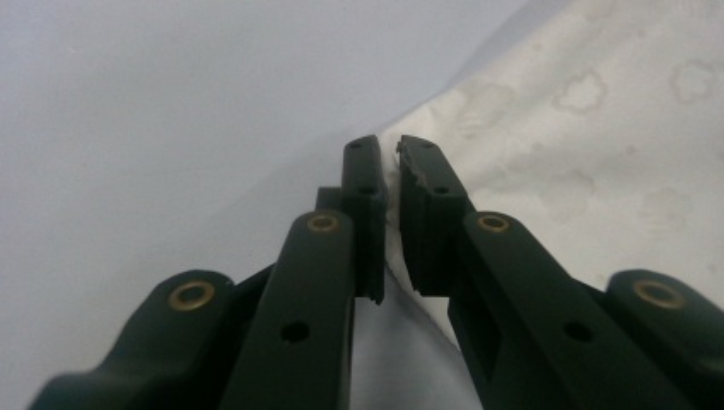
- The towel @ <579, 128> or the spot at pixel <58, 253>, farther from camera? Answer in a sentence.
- The towel @ <579, 128> is more distant.
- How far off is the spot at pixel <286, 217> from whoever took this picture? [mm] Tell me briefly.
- Estimated at 105 mm.
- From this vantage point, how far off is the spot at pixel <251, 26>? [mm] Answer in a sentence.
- I'd say 123 mm.
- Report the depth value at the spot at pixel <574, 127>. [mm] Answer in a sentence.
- I'd estimate 114 mm.
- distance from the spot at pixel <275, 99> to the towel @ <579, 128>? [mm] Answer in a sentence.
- The distance is about 95 mm.
